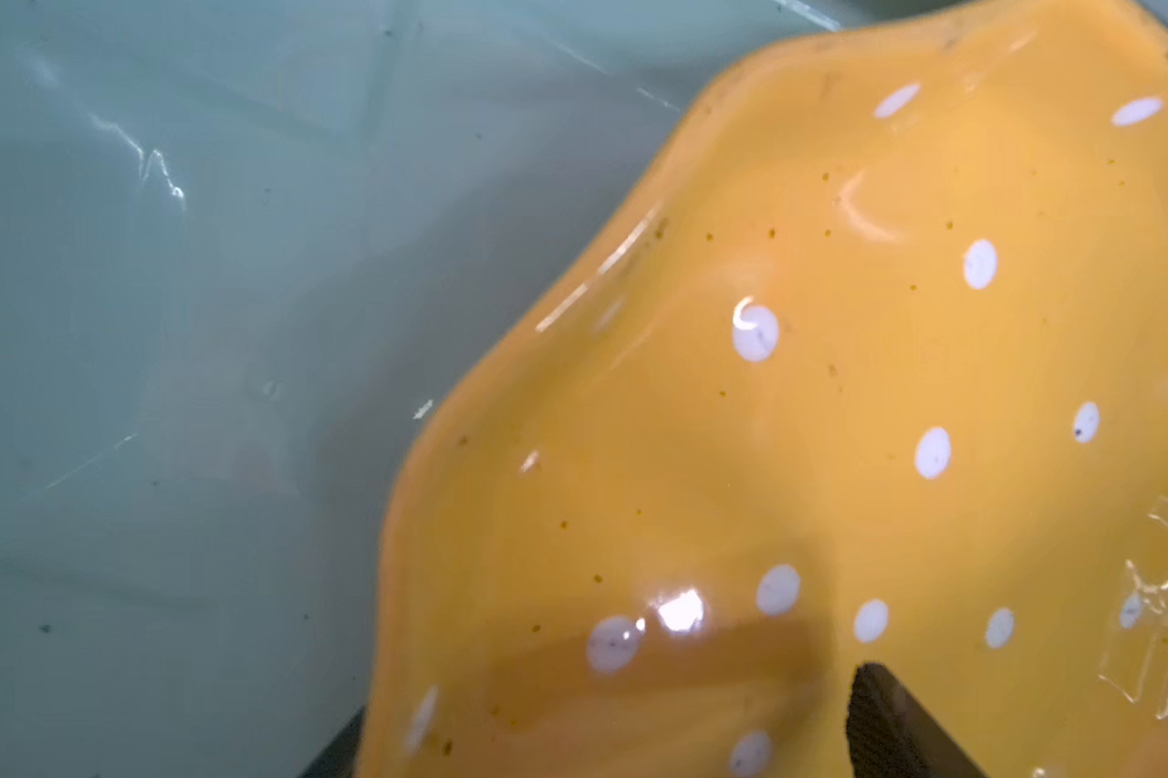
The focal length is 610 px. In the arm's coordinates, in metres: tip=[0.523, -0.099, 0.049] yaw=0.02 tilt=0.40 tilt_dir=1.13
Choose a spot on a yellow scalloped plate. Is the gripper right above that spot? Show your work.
Yellow scalloped plate: at (909, 402)
Where the gripper would land: (639, 697)
Offset right in the image ~ 0.052 m
Offset up in the image ~ 0.038 m
Image right, in the arm's axes = (cos(yaw), sin(yaw)) = (cos(0.02), sin(0.02)) = (1.000, 0.020)
Image up, in the arm's axes = (-sin(yaw), cos(yaw)) = (-0.020, 1.000)
Move = offset right * image right + offset up * image up = 0.052 * (1.000, 0.020) + 0.038 * (-0.020, 1.000) = (0.051, 0.039) m
Target = tip + move = (0.523, -0.099) + (0.051, 0.039) = (0.574, -0.060) m
Distance to move = sqrt(0.051**2 + 0.039**2) = 0.064 m
Lined up (within 0.02 m)? 0.064 >= 0.02, so no
